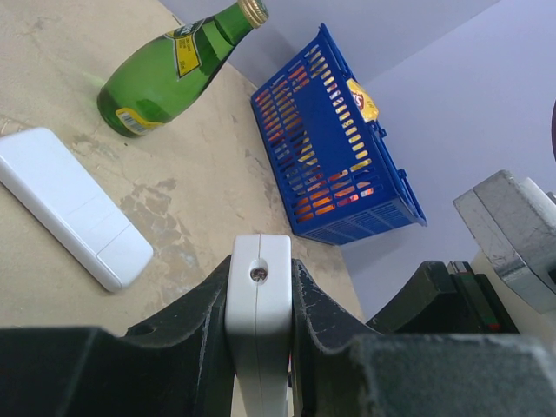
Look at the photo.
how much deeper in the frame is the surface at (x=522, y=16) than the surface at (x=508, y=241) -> 64.5 cm.
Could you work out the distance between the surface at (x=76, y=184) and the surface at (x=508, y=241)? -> 27.7 cm.
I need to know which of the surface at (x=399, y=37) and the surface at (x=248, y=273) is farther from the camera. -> The surface at (x=399, y=37).
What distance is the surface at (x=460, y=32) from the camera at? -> 81.9 cm.
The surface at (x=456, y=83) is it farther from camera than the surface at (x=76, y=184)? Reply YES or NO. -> YES.
